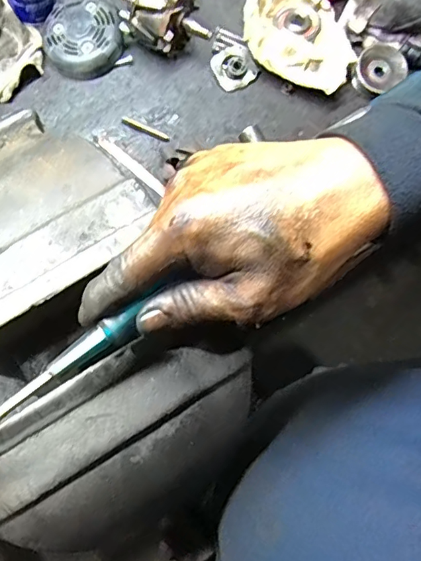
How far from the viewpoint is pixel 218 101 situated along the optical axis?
653mm

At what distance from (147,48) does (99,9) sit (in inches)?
2.96

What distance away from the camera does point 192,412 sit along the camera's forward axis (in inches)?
11.93

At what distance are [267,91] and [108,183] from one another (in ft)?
1.314

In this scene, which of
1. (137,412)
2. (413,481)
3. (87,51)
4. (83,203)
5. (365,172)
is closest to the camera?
(365,172)

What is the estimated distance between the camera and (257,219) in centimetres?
22.6

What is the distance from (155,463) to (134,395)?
1.96 inches

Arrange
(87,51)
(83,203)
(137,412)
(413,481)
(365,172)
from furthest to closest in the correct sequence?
(87,51), (83,203), (137,412), (413,481), (365,172)

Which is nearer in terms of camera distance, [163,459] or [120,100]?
[163,459]

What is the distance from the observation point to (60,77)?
626mm

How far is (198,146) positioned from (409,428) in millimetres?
447

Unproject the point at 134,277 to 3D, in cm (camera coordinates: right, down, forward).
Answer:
(-3.9, -0.1, 24.1)

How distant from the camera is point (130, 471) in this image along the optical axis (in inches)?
11.55

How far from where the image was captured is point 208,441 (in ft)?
1.031

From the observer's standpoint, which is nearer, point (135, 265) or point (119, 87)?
point (135, 265)

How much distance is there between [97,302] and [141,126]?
1.430ft

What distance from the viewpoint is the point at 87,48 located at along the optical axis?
61.3 cm

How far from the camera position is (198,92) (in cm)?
65.1

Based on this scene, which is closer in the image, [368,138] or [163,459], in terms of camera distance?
[368,138]

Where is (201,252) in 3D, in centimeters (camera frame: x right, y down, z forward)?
(-0.5, -1.3, 23.1)

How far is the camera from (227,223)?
0.739 feet

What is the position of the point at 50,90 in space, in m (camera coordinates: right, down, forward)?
(-0.209, -0.245, 0.621)

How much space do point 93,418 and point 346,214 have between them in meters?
0.183
